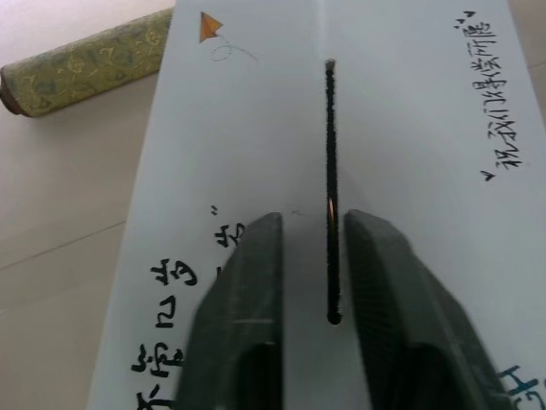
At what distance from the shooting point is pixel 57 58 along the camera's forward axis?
0.282 m

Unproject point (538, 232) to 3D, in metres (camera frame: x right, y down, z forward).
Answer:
(0.070, 0.007, 0.099)

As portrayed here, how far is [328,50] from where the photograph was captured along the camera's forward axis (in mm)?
128

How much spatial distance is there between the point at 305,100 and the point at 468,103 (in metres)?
0.052

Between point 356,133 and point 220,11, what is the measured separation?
0.073 m

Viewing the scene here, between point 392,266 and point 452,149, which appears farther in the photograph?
point 452,149

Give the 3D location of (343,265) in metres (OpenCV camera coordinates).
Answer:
(0.018, 0.016, 0.101)

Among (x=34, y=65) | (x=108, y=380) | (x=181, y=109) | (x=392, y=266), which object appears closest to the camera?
(x=392, y=266)

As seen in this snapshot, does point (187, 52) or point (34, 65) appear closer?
point (187, 52)

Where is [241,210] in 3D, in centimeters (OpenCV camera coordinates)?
(-0.9, 0.2, 10.7)

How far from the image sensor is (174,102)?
0.125 metres

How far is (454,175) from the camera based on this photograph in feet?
0.350

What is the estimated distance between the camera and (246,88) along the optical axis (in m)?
0.125

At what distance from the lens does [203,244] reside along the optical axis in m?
0.104

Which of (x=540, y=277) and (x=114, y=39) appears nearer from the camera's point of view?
(x=540, y=277)

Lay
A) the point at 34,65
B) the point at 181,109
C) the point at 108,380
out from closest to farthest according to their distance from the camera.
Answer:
the point at 108,380
the point at 181,109
the point at 34,65

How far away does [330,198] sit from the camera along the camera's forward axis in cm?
10.7

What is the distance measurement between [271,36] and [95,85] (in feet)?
0.706

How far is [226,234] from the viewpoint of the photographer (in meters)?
0.104

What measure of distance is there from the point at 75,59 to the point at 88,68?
0.035 feet

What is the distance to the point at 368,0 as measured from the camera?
13.6 cm

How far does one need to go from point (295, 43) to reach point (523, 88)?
7.6cm

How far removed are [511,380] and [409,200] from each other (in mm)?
50
